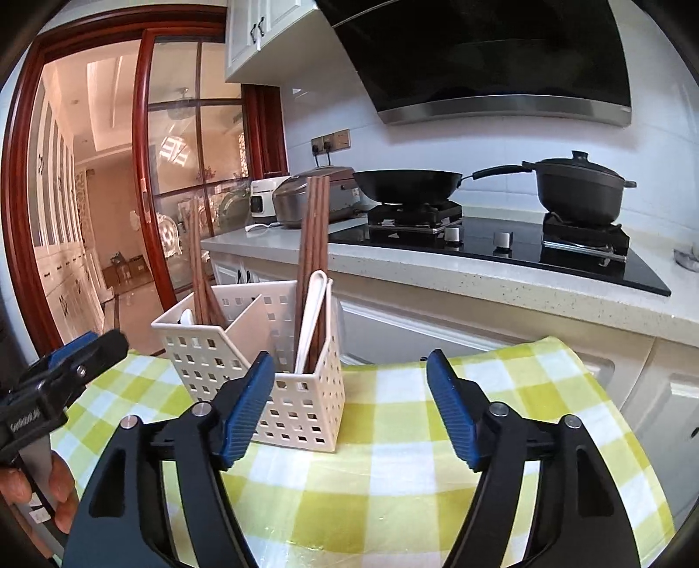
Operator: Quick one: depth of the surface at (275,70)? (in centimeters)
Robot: 100.1
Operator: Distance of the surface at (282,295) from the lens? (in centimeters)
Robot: 24.5
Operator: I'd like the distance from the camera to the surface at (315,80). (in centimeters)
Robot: 109.0
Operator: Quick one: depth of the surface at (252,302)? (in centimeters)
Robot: 23.6
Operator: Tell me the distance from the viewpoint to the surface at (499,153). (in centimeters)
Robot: 73.0
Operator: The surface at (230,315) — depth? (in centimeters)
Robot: 25.8
